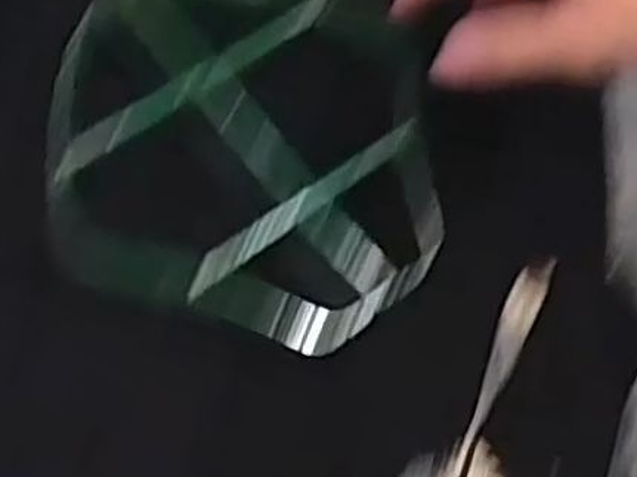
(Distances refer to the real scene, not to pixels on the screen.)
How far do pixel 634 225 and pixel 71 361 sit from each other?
330mm

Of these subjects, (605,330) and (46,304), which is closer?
(46,304)

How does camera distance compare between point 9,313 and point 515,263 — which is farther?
point 515,263

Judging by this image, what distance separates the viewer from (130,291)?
1.493ft

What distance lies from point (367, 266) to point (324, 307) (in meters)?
0.03

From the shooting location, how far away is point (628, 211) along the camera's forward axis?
0.55 meters

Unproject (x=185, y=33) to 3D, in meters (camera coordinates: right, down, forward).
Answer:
(-0.073, -0.112, 0.501)

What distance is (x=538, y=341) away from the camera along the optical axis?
520mm

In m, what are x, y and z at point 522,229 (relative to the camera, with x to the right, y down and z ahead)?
(0.117, -0.005, 0.532)

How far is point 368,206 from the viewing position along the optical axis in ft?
1.52

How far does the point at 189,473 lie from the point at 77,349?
0.08 meters

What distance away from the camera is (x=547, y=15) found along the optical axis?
42.7 centimetres

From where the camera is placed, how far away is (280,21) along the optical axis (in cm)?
50.1

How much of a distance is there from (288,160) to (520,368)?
173 millimetres

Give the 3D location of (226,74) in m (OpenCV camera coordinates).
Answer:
(-0.049, -0.088, 0.492)

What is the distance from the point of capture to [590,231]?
0.54m

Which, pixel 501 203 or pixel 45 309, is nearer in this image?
pixel 45 309

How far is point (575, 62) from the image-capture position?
1.410 feet

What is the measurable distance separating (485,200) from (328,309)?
0.14m

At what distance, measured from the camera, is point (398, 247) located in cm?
45.9
